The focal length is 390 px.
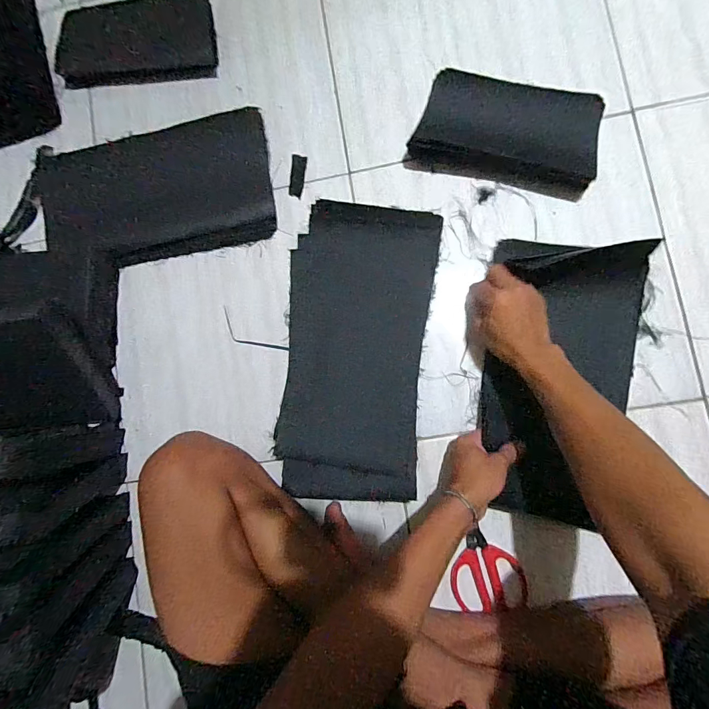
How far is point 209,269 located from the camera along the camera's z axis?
58.7 centimetres

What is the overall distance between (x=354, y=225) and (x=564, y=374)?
32.7 centimetres

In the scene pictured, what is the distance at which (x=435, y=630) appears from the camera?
0.463 meters

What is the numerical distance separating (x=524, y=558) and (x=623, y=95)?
63.4cm

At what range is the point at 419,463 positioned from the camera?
520 mm

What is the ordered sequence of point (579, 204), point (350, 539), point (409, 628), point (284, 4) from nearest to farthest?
point (409, 628) < point (350, 539) < point (579, 204) < point (284, 4)

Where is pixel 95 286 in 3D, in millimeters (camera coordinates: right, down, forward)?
(-367, -96, 555)

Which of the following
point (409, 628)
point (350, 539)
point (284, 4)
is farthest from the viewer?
point (284, 4)

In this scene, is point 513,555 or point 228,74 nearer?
point 513,555

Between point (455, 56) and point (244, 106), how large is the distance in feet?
1.047

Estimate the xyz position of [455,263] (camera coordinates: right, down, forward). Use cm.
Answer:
(14.2, -12.7, 54.8)

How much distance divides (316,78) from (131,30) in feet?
1.020

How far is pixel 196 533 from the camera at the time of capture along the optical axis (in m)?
0.399

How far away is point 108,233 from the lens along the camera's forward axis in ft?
1.909

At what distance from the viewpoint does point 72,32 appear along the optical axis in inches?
24.28

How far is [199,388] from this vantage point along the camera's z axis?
22.54 inches

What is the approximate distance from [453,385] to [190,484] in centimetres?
34.5

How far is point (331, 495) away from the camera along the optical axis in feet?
1.673

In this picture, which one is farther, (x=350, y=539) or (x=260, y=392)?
(x=260, y=392)

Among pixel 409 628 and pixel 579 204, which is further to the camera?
pixel 579 204

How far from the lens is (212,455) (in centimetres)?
43.7

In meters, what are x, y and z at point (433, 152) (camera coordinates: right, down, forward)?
(0.113, -0.286, 0.555)

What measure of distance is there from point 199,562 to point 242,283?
36.4 cm
